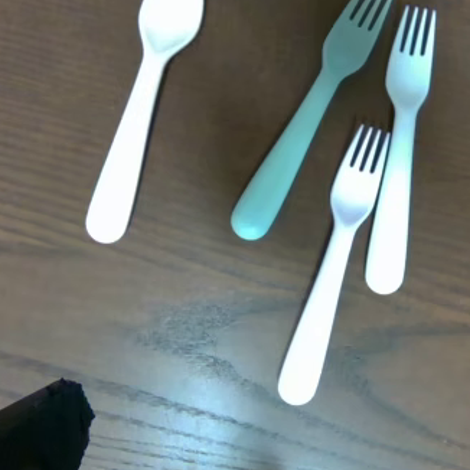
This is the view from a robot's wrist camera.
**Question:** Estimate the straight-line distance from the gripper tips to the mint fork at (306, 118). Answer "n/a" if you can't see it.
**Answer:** The mint fork at (306, 118) is 19.9 centimetres away.

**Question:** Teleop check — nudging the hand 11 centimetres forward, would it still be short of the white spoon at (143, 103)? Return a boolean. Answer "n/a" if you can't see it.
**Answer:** true

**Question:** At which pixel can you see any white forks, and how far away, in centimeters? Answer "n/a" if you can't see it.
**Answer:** (335, 255), 26.8 centimetres

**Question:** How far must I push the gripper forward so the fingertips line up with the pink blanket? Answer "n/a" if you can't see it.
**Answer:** n/a

